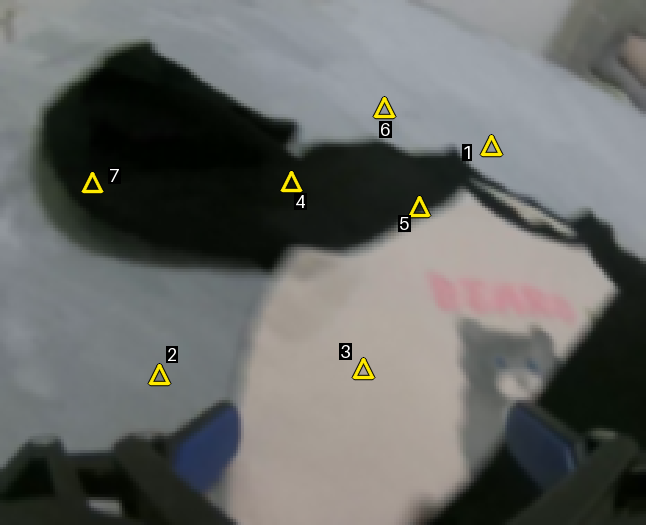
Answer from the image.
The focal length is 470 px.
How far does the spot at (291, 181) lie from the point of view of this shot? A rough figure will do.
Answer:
About 27 cm
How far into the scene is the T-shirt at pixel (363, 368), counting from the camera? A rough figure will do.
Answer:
About 21 cm
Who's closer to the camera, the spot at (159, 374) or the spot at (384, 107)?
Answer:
The spot at (159, 374)
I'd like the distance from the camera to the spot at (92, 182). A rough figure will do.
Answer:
About 21 cm
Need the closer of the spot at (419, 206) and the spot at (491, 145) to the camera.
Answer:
The spot at (419, 206)
